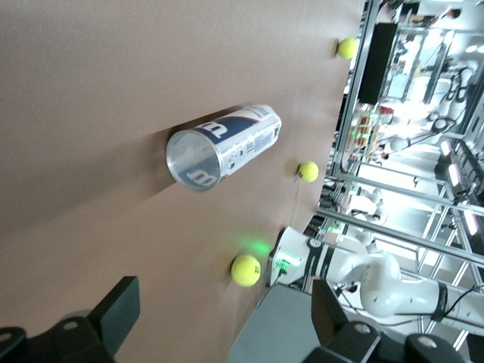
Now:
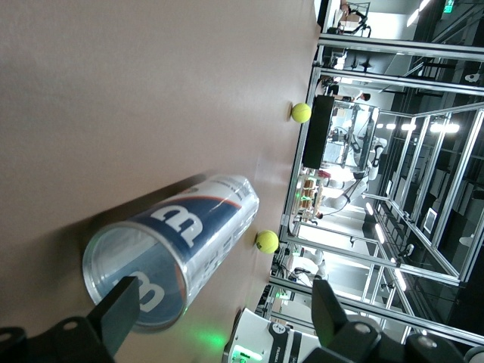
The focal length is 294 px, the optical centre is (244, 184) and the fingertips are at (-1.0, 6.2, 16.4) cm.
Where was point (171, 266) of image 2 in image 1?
[214, 162]
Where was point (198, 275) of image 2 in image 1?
[228, 163]
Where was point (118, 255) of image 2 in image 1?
[184, 154]
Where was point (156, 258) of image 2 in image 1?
[206, 158]
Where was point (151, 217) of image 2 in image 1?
[203, 128]
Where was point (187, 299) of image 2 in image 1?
[220, 176]
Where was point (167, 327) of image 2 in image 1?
[206, 189]
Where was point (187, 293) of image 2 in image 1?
[220, 173]
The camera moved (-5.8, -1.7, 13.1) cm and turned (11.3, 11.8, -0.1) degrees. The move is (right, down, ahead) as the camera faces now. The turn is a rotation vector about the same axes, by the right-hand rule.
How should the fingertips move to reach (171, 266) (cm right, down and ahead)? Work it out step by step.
Same point in image 1: (214, 162)
Lens distortion: small
Corrected for the turn = (214, 162) rotated by (-11.3, -11.8, 0.1) degrees = (150, 221)
Parallax in y = 221 - 266 = -45 px
Pixels from centre = 221 - 184 = 37 px
Depth = (focal length × move down - pixels from centre × move ahead) / parallax = (294 × (-1.7) - 37 × 13.1) / (-45) = (-499.8 - 484.7) / (-45) = -984.5 / (-45) = 21.9 cm
Right of the camera = (x - centre x) × depth / focal length = (171 - 244) × 21.9 / 294 = -5.4 cm
Down from the camera = (y - centre y) × depth / focal length = (266 - 184) × 21.9 / 294 = 6.1 cm
Offset = (right, down, depth) - fingertips = (-5.4, 6.1, 21.9) - (-1.0, 6.2, 16.4) = (-4.4, -0.1, 5.5) cm
Between the fingers? no
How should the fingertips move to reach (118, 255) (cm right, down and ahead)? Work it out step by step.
Same point in image 1: (184, 154)
Lens distortion: small
Corrected for the turn = (184, 154) rotated by (-11.3, -11.8, 0.1) degrees = (117, 212)
Parallax in y = 212 - 255 = -43 px
Pixels from centre = 212 - 184 = 28 px
Depth = (focal length × move down - pixels from centre × move ahead) / parallax = (294 × (-1.7) - 28 × 13.1) / (-43) = (-499.8 - 366.8) / (-43) = -866.6 / (-43) = 20.2 cm
Right of the camera = (x - centre x) × depth / focal length = (118 - 244) × 20.2 / 294 = -8.7 cm
Down from the camera = (y - centre y) × depth / focal length = (255 - 184) × 20.2 / 294 = 4.9 cm
Offset = (right, down, depth) - fingertips = (-8.7, 4.9, 20.2) - (-1.0, 6.2, 16.4) = (-7.7, -1.3, 3.8) cm
Between the fingers? no
